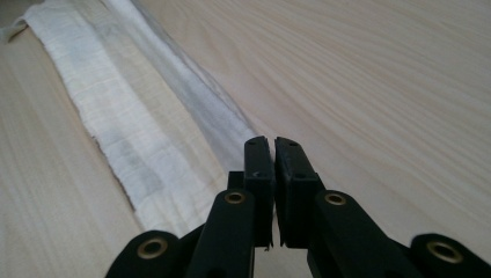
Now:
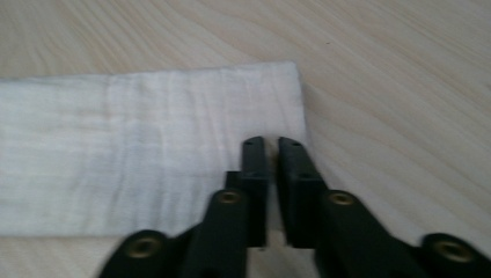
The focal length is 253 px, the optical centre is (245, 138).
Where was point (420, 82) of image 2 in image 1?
[402, 20]
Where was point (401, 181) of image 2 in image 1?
[392, 60]
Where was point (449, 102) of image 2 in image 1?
[420, 29]
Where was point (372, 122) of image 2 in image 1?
[375, 36]
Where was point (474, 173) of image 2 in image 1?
[434, 58]
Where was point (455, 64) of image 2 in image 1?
[423, 12]
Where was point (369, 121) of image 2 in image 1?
[373, 36]
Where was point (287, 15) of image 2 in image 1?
out of view
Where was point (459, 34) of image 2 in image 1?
out of view
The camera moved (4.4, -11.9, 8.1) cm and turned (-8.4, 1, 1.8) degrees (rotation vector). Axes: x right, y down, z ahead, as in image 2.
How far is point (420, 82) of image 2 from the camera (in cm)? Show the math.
Same point in image 1: (402, 20)
Lens distortion: small
With the camera's turn undone = (402, 20) rotated by (8.4, -1, -1.8) degrees = (405, -33)
Disparity in y = -33 − 82 = -115 px
Pixels from centre = -33 − 138 = -171 px
Depth = (focal length × move down − pixels from centre × move ahead) / disparity = (253 × (-11.9) − (-171) × 8.1) / (-115) = (-3010.7 − (-1385.1)) / (-115) = -1625.6 / (-115) = 14.1 cm
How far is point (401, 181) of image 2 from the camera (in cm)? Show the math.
Same point in image 1: (392, 60)
Lens distortion: small
With the camera's turn undone = (392, 60) rotated by (8.4, -1, -1.8) degrees = (392, 13)
Disparity in y = 13 − 181 = -168 px
Pixels from centre = 13 − 138 = -125 px
Depth = (focal length × move down − pixels from centre × move ahead) / disparity = (253 × (-11.9) − (-125) × 8.1) / (-168) = (-3010.7 − (-1012.5)) / (-168) = -1998.2 / (-168) = 11.9 cm
